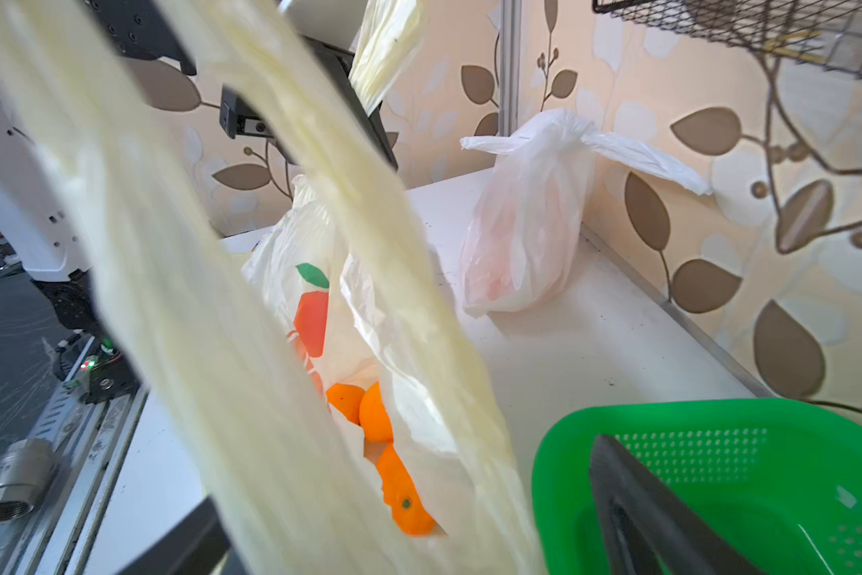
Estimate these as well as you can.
Horizontally, the basket seen at (795, 482) is offset from the gripper to the right.
Horizontally, the white bag seen at (520, 238) is offset from the gripper to the right.
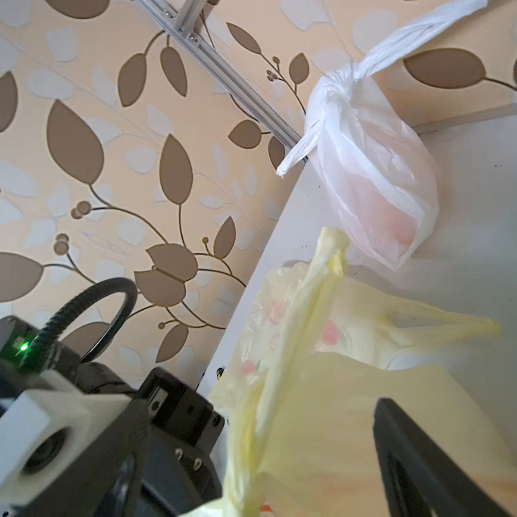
Horizontally, the white bag seen at (373, 162) is offset from the gripper to the right.
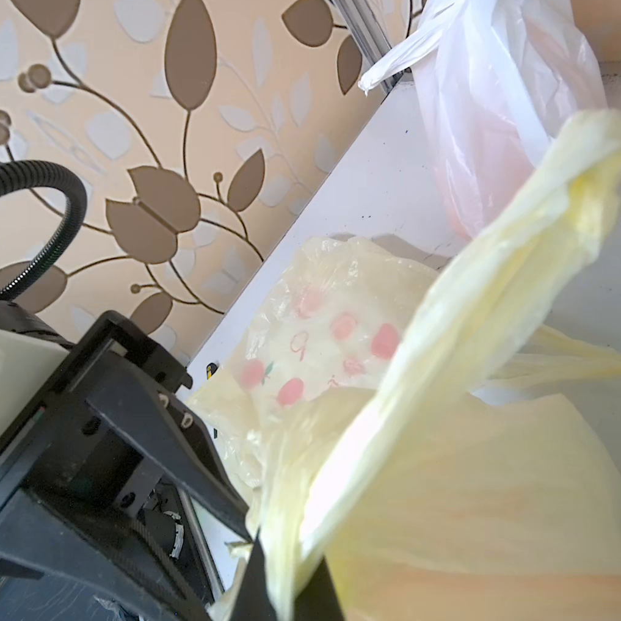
Horizontally, the white bag seen at (499, 57) is offset from the gripper to the right.
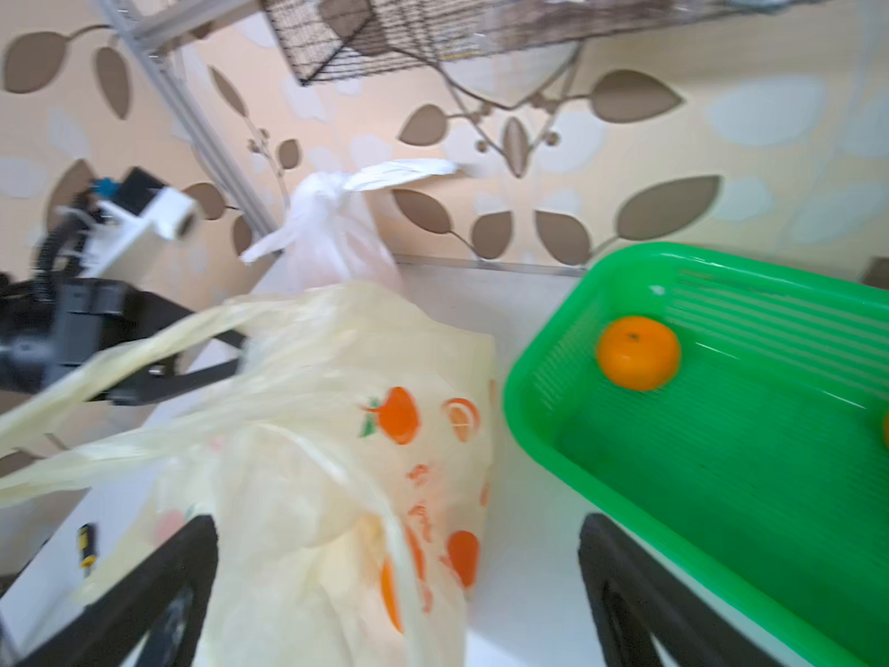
Horizontally, the orange seen at (638, 351) is offset from the gripper to the right.
